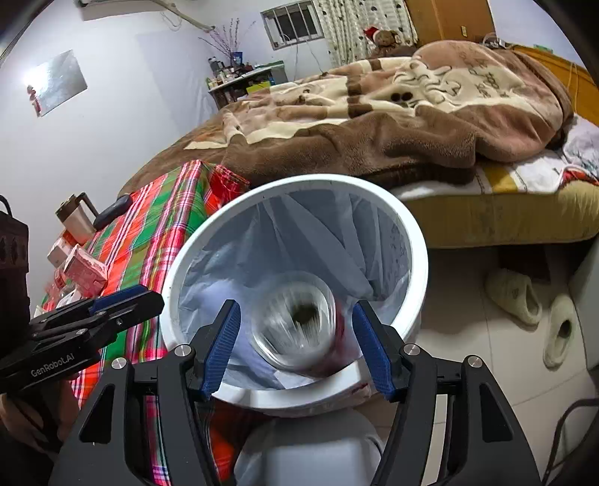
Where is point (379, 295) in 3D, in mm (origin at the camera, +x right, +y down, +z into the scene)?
(112, 62, 280)

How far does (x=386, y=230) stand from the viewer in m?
0.212

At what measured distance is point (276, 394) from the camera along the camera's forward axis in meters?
0.112

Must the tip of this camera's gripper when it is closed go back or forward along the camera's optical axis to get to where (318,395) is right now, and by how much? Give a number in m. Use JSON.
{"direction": "back", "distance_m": 0.022}

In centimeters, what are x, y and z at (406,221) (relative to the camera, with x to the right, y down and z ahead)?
(9.2, -2.1, 17.1)

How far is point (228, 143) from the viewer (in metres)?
0.643

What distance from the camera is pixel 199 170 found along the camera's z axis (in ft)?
1.515

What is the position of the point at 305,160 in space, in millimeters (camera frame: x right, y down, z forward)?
(26, -184, 458)

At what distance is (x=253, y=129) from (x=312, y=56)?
1974mm

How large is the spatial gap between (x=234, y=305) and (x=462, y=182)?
46.2 cm

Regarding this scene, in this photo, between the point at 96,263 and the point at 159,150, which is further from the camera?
the point at 159,150

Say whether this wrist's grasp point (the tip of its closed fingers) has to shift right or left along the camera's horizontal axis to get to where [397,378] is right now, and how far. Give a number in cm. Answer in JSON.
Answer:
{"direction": "right", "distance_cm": 3.5}

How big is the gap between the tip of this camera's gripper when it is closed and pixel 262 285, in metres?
0.179

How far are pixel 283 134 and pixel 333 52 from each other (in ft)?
6.594

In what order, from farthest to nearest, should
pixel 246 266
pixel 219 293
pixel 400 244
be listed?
pixel 246 266 > pixel 219 293 > pixel 400 244

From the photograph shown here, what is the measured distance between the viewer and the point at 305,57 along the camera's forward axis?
1.810 meters

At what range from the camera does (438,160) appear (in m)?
0.345

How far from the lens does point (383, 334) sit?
0.085 meters

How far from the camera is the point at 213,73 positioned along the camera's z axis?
1.876 m

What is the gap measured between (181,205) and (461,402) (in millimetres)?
398

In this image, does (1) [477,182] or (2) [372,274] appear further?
(1) [477,182]

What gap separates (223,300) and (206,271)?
0.041 m

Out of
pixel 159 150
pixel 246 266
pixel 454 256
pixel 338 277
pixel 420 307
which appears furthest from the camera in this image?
pixel 159 150

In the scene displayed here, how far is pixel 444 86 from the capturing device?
0.466 meters

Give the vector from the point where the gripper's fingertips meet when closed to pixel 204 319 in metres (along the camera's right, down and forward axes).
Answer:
(-0.095, 0.040, 0.095)

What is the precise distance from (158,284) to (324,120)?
2.108 feet

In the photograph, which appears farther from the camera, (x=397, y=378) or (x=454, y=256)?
(x=454, y=256)
